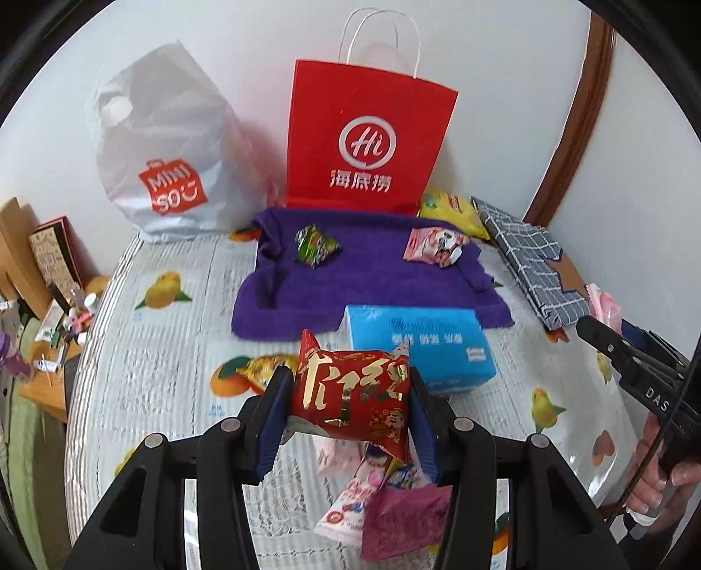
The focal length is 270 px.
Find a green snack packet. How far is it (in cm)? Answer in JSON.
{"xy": [316, 245], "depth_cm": 34.0}
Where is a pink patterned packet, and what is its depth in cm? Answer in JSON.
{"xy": [433, 245], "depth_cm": 39.3}
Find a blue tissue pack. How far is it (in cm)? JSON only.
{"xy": [420, 346], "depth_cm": 24.5}
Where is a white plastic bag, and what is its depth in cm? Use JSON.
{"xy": [166, 148], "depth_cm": 23.2}
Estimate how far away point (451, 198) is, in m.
0.506
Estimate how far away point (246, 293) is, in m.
0.281
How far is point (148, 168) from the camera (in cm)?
25.1
